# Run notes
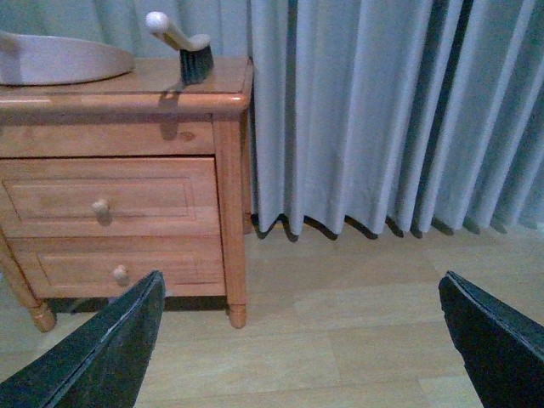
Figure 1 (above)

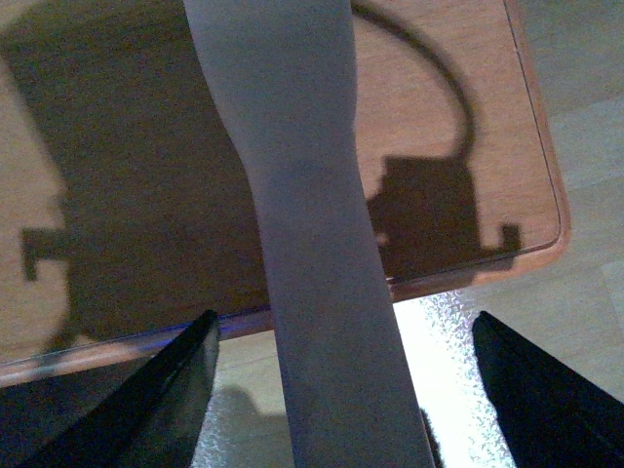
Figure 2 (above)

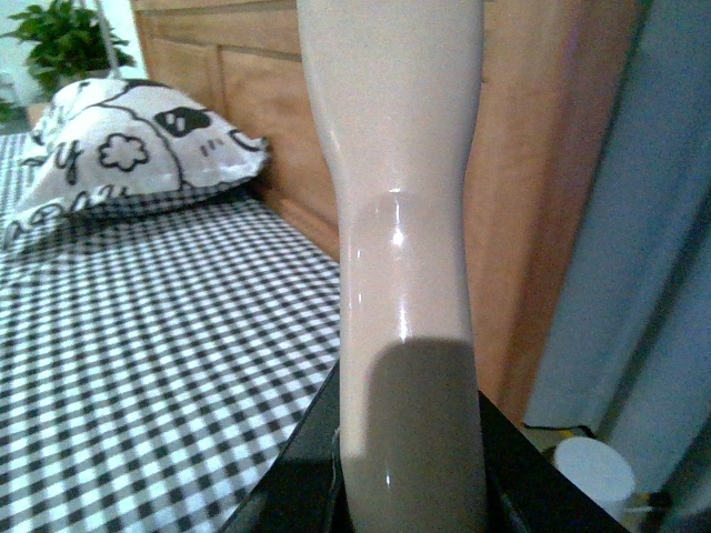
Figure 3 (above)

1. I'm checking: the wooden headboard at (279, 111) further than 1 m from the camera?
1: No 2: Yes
1
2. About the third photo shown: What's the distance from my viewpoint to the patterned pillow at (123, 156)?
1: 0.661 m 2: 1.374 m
1
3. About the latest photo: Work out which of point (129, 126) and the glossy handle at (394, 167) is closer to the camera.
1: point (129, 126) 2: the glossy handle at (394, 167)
2
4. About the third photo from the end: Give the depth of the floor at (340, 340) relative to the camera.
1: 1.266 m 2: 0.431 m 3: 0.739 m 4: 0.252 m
3
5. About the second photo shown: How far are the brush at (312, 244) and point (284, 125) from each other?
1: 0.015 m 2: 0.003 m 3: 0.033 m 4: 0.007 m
3
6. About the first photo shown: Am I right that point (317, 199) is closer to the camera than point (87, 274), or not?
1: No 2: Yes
1
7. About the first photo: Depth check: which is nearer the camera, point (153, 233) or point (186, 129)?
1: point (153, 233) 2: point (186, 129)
2
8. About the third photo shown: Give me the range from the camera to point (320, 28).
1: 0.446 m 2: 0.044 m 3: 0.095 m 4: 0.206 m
3
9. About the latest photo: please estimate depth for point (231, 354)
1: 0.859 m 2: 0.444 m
2
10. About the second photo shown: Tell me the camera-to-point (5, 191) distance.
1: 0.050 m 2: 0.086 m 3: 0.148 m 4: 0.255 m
3
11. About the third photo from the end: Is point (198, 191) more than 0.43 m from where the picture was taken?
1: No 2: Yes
2
